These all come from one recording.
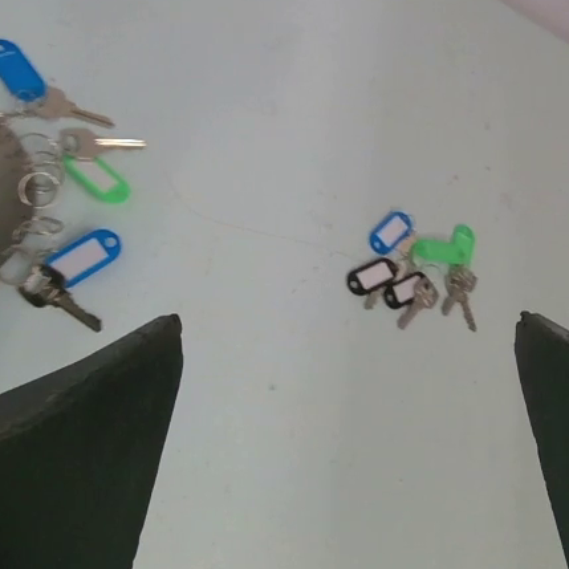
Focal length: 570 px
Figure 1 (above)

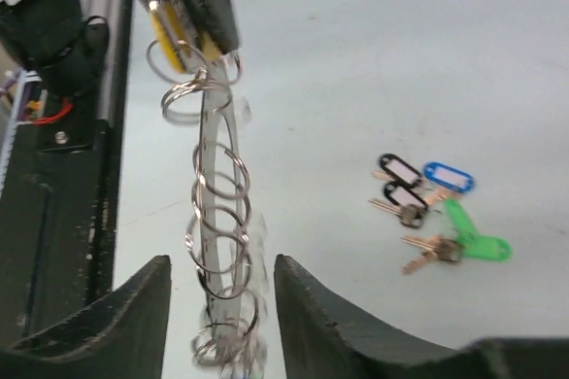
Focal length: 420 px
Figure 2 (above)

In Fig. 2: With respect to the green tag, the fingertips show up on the left side of the frame.
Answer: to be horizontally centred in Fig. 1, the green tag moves right.
